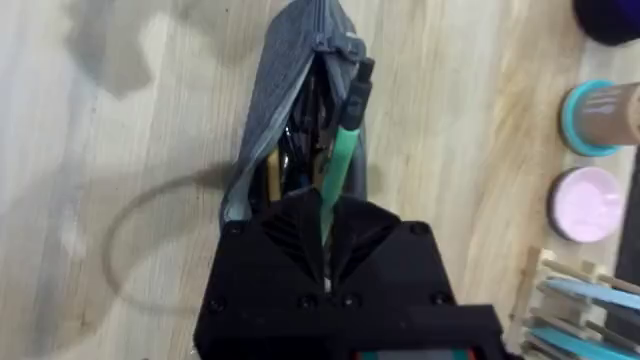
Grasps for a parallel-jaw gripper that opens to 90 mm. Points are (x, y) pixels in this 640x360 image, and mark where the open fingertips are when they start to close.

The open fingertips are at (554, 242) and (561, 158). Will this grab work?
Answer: No

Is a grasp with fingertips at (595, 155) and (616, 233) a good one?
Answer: No

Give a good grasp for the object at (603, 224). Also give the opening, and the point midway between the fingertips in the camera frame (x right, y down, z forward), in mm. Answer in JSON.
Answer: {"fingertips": [[575, 161], [578, 244]], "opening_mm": 89, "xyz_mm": [270, 31, 390]}

